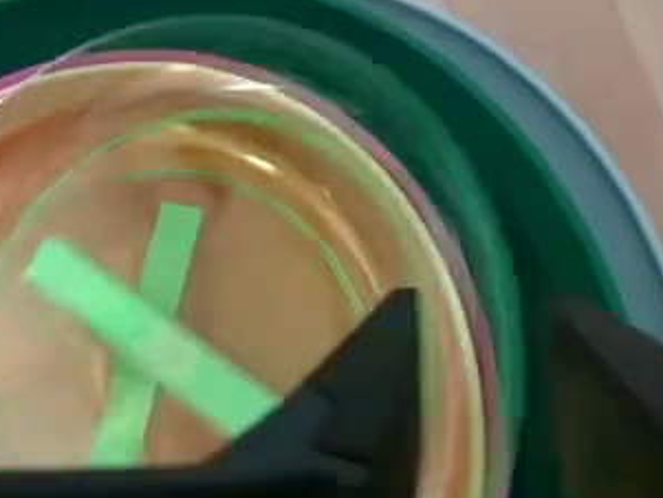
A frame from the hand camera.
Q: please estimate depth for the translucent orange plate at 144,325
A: 18.1 cm
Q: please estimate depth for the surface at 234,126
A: 17.7 cm
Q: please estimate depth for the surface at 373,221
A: 15.9 cm
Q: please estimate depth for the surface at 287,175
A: 17.4 cm
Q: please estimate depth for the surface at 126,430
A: 17.5 cm
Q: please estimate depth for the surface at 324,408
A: 6.9 cm
